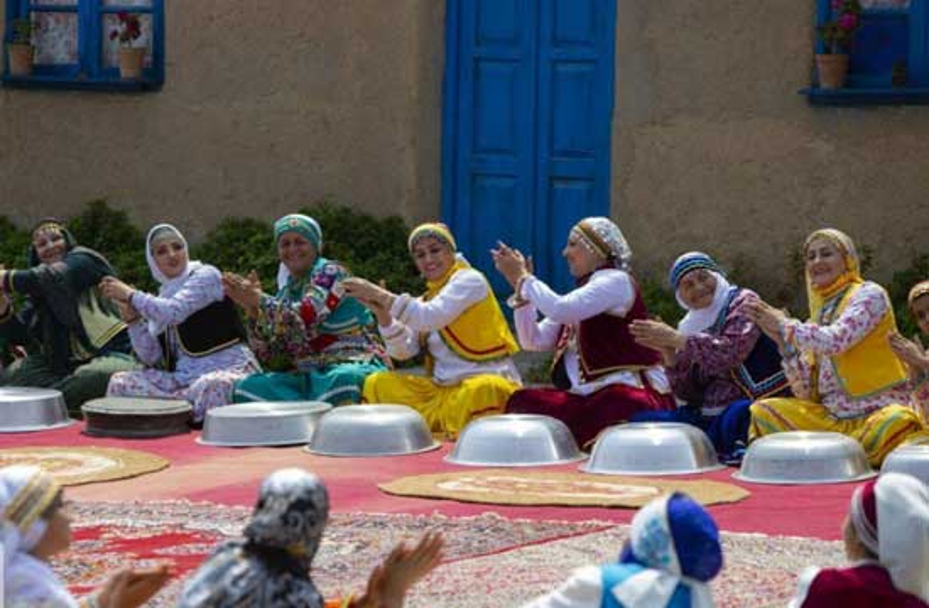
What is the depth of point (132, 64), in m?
15.594
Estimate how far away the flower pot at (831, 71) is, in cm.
1325.0
